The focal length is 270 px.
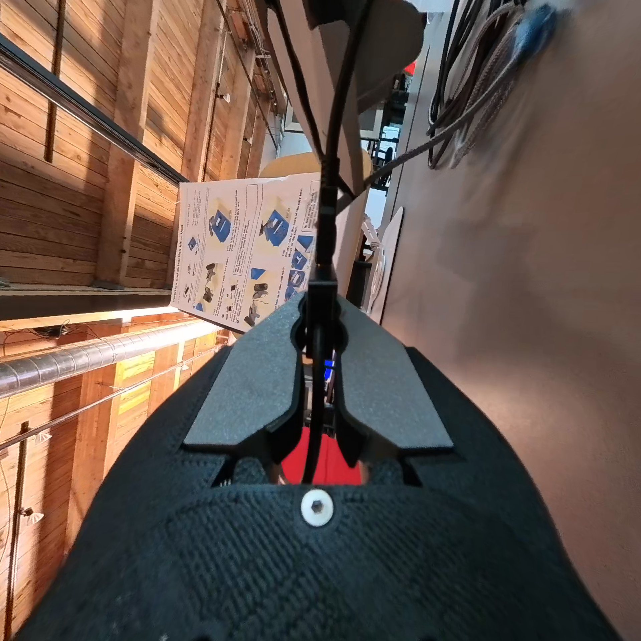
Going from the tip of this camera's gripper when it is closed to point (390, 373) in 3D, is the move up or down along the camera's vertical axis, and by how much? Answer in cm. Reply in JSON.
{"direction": "down", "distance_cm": 3.2}

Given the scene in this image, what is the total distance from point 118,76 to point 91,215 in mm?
1449

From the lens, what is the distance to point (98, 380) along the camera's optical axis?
3054mm

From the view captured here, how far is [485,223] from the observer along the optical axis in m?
0.17

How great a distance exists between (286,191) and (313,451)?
17.85 inches

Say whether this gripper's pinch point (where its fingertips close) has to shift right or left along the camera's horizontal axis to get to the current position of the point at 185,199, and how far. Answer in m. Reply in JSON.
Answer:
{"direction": "left", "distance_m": 0.304}

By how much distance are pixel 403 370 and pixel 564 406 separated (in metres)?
0.06

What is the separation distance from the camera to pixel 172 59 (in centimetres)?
344.6

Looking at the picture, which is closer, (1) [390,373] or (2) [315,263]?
(1) [390,373]

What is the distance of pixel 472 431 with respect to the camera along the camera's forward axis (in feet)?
0.22

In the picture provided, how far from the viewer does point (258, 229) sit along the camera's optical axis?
1.623ft

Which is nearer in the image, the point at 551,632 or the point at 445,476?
the point at 551,632

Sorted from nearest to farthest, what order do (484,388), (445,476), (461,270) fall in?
1. (445,476)
2. (484,388)
3. (461,270)

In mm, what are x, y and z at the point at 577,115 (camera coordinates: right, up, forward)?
(106, 85, 111)

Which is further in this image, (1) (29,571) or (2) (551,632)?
(1) (29,571)

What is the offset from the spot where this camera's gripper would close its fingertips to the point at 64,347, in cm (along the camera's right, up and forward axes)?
(-196.0, -22.1, 190.5)

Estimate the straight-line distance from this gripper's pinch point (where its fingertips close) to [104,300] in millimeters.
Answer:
2792

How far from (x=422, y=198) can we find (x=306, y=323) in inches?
11.81

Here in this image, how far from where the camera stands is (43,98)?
217.8cm

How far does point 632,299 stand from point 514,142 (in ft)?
0.41

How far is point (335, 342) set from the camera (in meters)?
0.11

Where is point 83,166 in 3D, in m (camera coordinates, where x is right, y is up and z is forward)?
(-2.295, 1.495, 2.609)

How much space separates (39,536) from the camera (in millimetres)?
2931

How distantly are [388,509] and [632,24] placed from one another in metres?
0.17

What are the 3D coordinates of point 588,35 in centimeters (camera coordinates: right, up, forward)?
(11.3, 12.0, 11.4)

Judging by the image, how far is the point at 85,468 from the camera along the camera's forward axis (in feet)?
10.43

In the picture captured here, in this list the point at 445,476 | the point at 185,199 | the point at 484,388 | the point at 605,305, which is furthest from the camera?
the point at 185,199
